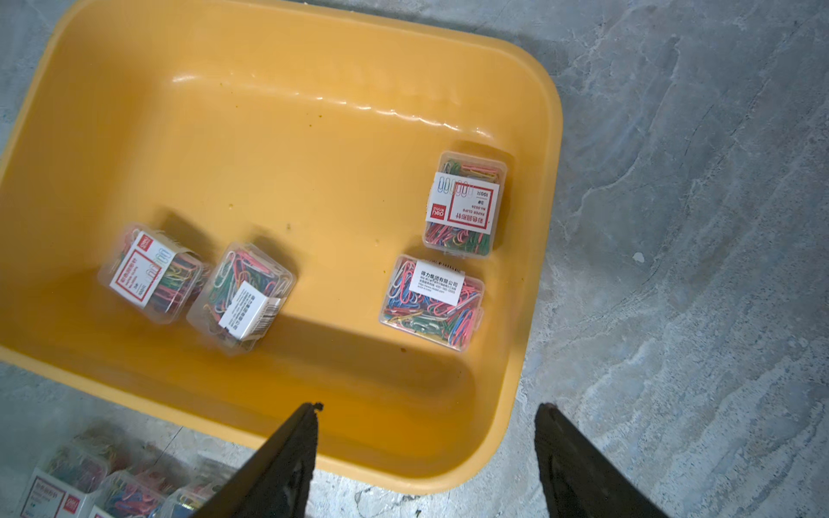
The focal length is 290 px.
How far does the hand need to go straight ahead to be even with the yellow tray located at (277,112)?
[A] 22cm
[B] 5cm
[C] 10cm
Answer: [A]
pointing at the yellow tray located at (277,112): required horizontal and vertical move
[A] right: 13cm and down: 8cm
[B] right: 13cm and up: 8cm
[C] left: 13cm and down: 8cm
[D] left: 13cm and up: 8cm
Answer: [D]
